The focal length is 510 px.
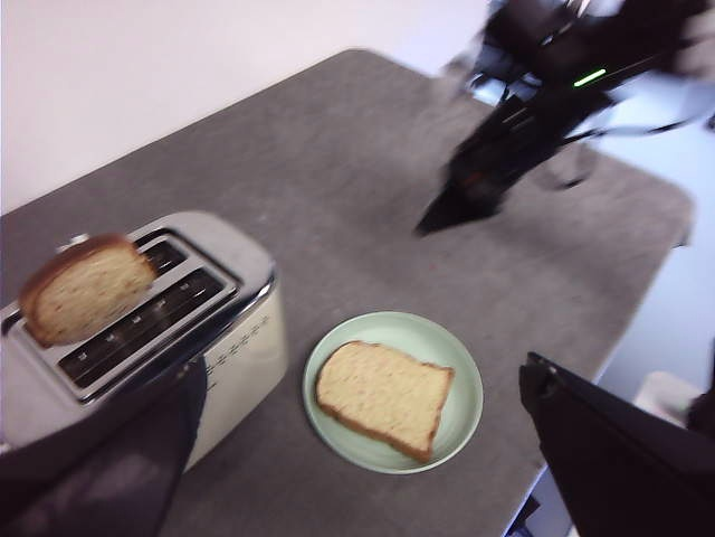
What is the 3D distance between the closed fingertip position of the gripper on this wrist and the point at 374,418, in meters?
0.433

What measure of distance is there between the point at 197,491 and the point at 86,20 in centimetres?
80.4

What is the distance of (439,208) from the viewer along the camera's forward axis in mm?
497

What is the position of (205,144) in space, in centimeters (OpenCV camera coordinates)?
(-28.0, -21.6, 88.5)

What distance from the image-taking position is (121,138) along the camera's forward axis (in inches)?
32.94

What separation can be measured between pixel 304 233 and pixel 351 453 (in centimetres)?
34.3

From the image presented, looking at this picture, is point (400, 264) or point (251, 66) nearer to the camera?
point (400, 264)

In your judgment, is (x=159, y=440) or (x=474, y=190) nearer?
(x=159, y=440)

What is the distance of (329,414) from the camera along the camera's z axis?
551 millimetres

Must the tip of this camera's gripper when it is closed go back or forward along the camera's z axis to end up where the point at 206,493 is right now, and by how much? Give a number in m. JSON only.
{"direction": "back", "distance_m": 0.032}

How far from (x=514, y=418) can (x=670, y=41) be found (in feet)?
1.228

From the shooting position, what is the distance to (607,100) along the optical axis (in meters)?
0.395

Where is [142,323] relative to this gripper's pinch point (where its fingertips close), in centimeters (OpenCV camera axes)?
(-18.8, 1.6, 30.4)

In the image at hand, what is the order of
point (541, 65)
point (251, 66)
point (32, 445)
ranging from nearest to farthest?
point (32, 445) < point (541, 65) < point (251, 66)

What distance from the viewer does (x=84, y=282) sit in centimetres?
42.1

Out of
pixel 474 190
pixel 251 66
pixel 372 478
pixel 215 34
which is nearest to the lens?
pixel 474 190

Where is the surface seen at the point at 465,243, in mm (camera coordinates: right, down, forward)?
(148, -38, 757)

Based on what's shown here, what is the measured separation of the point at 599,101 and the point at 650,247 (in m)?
0.459

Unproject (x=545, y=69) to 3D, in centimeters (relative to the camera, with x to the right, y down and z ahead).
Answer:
(14.0, -15.5, 39.8)

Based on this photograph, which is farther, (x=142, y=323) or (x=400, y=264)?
(x=400, y=264)

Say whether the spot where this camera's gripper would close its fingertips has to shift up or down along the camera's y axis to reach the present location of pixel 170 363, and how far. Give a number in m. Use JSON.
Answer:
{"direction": "down", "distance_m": 0.044}

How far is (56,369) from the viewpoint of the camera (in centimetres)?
39.6

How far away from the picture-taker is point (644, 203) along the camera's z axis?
0.838 meters

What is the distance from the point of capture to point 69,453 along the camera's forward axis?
0.067 metres

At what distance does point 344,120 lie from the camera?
0.960 meters

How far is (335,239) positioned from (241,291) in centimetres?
31.2

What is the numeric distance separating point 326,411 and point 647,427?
0.500 metres
